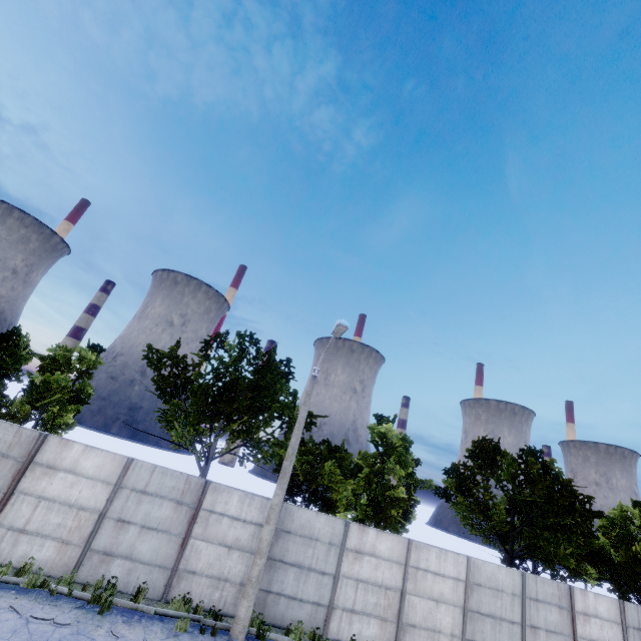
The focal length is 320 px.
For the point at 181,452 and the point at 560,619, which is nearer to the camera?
the point at 560,619

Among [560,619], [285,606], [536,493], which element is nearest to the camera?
[285,606]

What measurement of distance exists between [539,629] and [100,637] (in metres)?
16.9

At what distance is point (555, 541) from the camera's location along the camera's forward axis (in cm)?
1684

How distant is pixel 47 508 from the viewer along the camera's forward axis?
34.5 ft

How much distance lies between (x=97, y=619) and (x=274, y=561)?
5.43m

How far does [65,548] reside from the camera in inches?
406

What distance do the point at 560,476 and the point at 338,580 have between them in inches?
598

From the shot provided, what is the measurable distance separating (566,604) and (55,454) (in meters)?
22.3

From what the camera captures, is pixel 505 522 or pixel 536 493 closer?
pixel 536 493

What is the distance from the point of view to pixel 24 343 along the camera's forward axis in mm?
17000

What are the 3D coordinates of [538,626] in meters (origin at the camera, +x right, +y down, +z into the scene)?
(9.44, 13.25, 13.88)

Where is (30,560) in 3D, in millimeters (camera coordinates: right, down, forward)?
(-9047, 7484, 10000)

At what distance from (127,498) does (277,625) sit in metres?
6.89

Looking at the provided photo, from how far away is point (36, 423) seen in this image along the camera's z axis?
1481cm

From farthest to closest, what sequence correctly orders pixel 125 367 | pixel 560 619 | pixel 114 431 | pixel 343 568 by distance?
1. pixel 125 367
2. pixel 114 431
3. pixel 560 619
4. pixel 343 568

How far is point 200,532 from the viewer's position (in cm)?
1147

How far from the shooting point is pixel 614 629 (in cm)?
1482

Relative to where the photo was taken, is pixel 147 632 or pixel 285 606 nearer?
pixel 147 632

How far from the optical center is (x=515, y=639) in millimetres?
13344

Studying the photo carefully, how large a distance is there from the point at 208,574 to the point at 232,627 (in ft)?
6.15

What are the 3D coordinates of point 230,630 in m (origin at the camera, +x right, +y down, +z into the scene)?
(-2.75, 9.52, 9.84)

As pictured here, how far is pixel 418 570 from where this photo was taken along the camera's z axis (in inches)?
518
